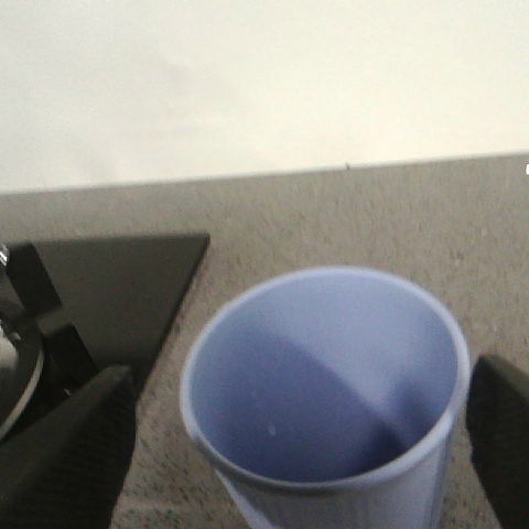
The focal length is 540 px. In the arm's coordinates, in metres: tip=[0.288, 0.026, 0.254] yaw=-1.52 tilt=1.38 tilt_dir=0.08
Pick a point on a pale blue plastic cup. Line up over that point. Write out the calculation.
Pale blue plastic cup: at (327, 386)
Going straight down, the gripper lands at: (323, 469)
Error right in the picture ≈ -0.001 m
Error up in the picture ≈ 0.064 m
Picture right, in the arm's axes = (cos(yaw), sin(yaw)) = (cos(-1.52), sin(-1.52)) = (0.051, -0.999)
Picture up, in the arm's axes = (-sin(yaw), cos(yaw)) = (0.999, 0.051)
Move = error right × picture right + error up × picture up = -0.001 × (0.051, -0.999) + 0.064 × (0.999, 0.051) = (0.064, 0.004) m
New position = tip + move = (0.288, 0.026) + (0.064, 0.004) = (0.352, 0.030) m
Length of the move = √(0.064² + 0.004²) = 0.064 m
Already lined up (within 0.02 m)? 0.064 ≥ 0.02, so no
